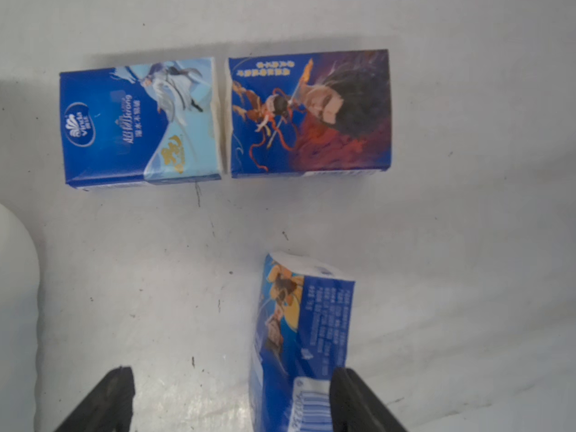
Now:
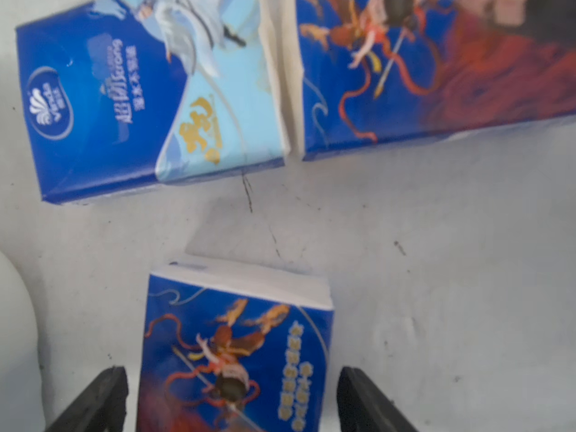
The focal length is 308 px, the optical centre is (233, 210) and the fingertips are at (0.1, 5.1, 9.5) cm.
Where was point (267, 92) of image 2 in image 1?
[212, 138]
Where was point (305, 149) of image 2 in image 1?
[231, 170]
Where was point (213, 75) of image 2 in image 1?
[183, 124]
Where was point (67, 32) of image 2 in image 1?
[96, 84]
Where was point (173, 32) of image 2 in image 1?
[162, 97]
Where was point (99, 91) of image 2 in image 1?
[114, 122]
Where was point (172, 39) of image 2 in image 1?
[162, 101]
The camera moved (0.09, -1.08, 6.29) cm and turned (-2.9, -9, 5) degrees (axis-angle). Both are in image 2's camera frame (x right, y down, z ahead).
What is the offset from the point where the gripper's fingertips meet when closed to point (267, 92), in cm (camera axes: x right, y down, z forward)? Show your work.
Same point in image 1: (212, 138)
Lens distortion: small
Corrected for the turn = (212, 138) rotated by (2.9, 9, -5) degrees = (253, 121)
Disparity in y = 121 - 92 = 29 px
Pixels from centre = 121 - 210 = -89 px
Depth = (focal length × move down - pixels from centre × move ahead) / disparity = (308 × (-1.08) - (-89) × 6.29) / 29 = (-332.64 - (-559.81)) / 29 = 227.17 / 29 = 7.8 cm
Right of the camera ≈ 0.9 cm
Down from the camera ≈ -2.8 cm
From the fingertips = (right, down, depth) - fingertips = (0.9, -2.8, 7.8) - (0.1, 5.1, 9.5) = (0.8, -7.9, -1.7) cm
Between the fingers? no
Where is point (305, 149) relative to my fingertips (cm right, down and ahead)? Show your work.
Same point in image 1: (231, 170)
Lens distortion: small
Corrected for the turn = (231, 170) rotated by (2.9, 9, -5) degrees = (276, 152)
Disparity in x = 276 - 305 = -29 px
Pixels from centre = 276 - 233 = 43 px
Depth = (focal length × move right - pixels from centre × move ahead) / disparity = (308 × 0.09 - 43 × 6.29) / (-29) = (27.72 - 270.47) / (-29) = -242.75 / (-29) = 8.4 cm
Right of the camera ≈ 2.0 cm
Down from the camera ≈ -1.5 cm
From the fingertips = (right, down, depth) - fingertips = (2.0, -1.5, 8.4) - (0.1, 5.1, 9.5) = (1.9, -6.6, -1.1) cm
Between the fingers? no
